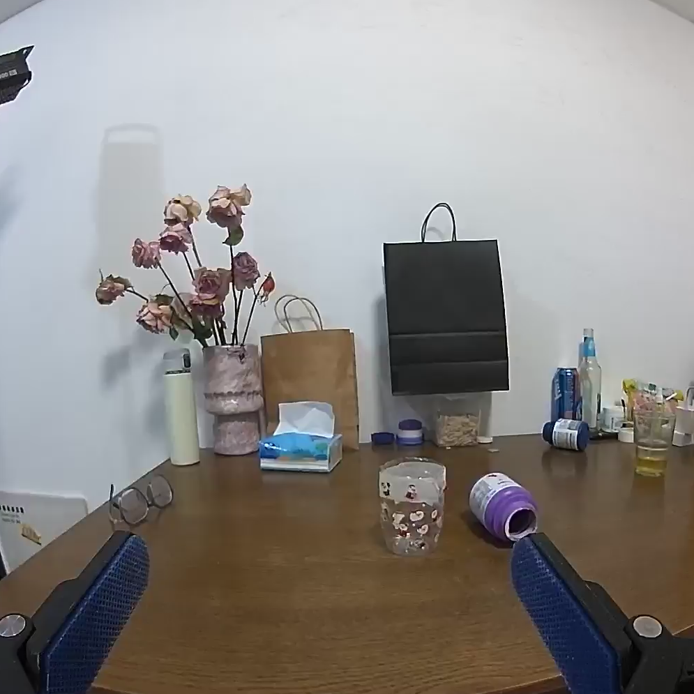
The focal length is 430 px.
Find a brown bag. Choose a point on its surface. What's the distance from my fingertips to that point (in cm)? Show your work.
Where the fingertips would meet: pixel (327, 522), depth: about 13.1 cm
Brown bag: pixel (302, 364), depth: about 95.3 cm
Ahead = object depth - fingertip depth = 95.3 - 13.1 = 82.2 cm
Right of the fingertips: about -5.8 cm
Down from the fingertips: about -13.7 cm
Distance = sqrt(ahead^2 + right^2 + down^2) = sqrt(82.2^2 + (-5.8)^2 + (-13.7)^2) = 83.5 cm
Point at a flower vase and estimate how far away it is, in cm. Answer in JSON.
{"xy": [232, 392], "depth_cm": 89.7}
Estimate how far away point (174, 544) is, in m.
0.479
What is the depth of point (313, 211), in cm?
95.4
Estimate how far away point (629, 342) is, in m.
0.964
